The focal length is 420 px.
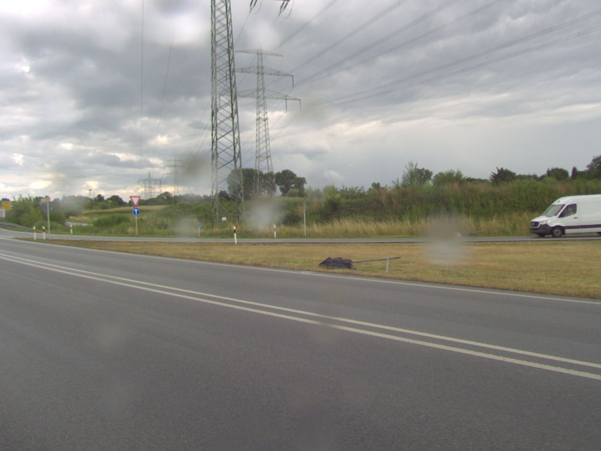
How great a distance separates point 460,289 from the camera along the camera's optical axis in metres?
8.90

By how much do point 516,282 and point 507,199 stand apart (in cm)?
3132

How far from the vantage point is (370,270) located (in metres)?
12.8

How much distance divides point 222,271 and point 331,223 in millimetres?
26478

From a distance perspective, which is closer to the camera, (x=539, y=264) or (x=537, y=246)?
(x=539, y=264)

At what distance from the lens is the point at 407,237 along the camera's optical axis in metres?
30.5

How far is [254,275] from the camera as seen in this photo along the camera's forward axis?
1139 centimetres

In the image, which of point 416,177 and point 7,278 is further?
point 416,177

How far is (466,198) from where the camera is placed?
38579 mm

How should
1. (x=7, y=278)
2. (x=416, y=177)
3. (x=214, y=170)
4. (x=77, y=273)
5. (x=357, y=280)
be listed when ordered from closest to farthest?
(x=357, y=280) < (x=7, y=278) < (x=77, y=273) < (x=214, y=170) < (x=416, y=177)

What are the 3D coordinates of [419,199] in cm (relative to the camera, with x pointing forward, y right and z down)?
(3863, 1089, -235)

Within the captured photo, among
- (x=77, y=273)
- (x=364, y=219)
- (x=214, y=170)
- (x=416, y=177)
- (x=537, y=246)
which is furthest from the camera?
(x=416, y=177)

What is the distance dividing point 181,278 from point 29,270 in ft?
19.6

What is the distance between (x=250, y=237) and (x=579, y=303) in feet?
102

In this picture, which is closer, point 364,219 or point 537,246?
point 537,246

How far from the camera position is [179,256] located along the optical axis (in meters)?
18.9

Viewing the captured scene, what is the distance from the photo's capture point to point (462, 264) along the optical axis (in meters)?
13.8

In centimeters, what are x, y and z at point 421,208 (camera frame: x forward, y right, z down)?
(3783, 1084, -148)

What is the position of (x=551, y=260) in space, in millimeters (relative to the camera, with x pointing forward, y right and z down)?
(13880, 8207, 1088)

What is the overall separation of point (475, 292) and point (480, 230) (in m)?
26.8

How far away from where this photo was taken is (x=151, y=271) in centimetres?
1306

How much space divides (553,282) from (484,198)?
30.1 m

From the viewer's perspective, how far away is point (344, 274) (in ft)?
37.7
